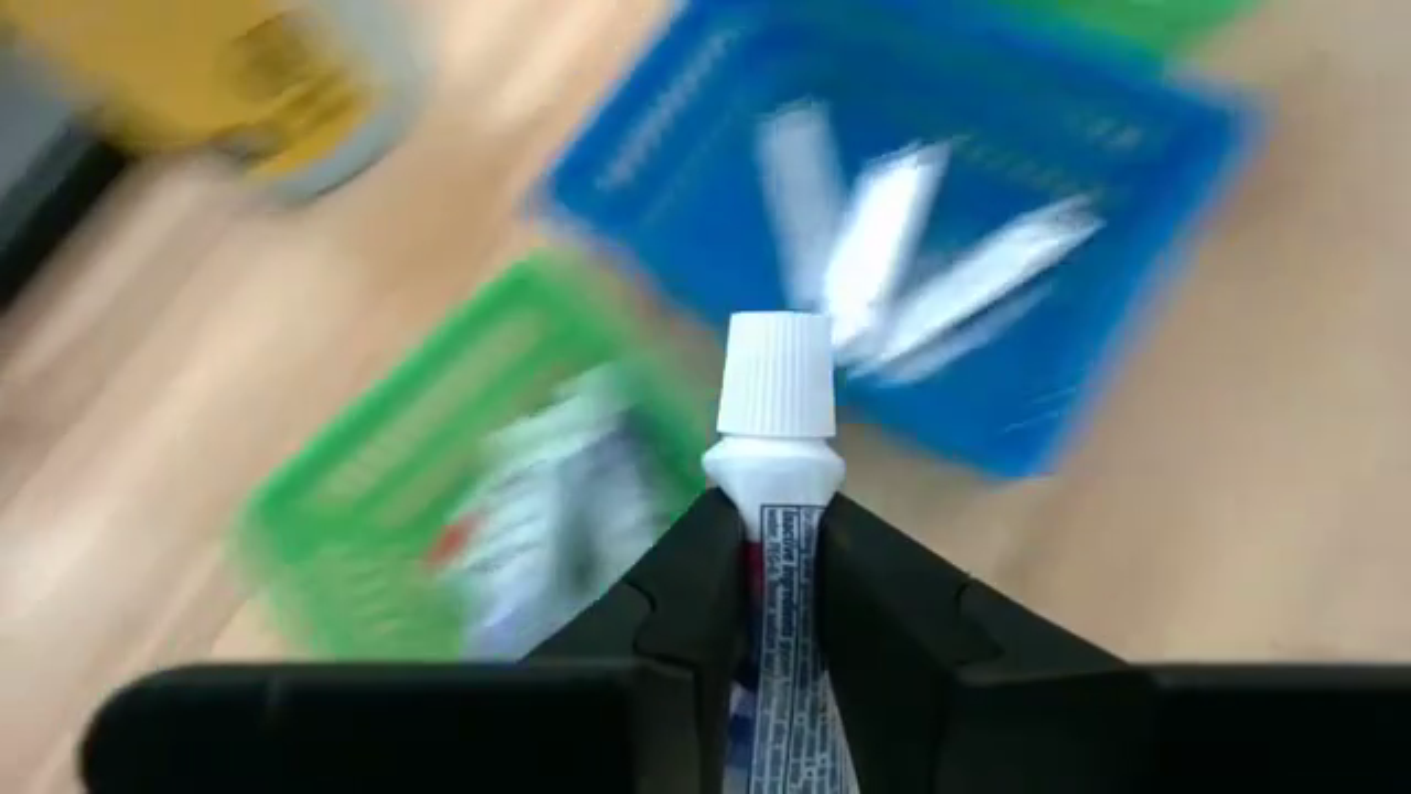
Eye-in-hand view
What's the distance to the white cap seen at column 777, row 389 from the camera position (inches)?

The white cap seen at column 777, row 389 sits about 4.1in away.

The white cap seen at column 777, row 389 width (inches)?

About 0.6in across.

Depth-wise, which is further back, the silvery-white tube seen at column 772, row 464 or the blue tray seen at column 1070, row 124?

The blue tray sits farther back.

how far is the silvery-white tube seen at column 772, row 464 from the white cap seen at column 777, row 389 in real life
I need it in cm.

Straight line: 1.2cm.

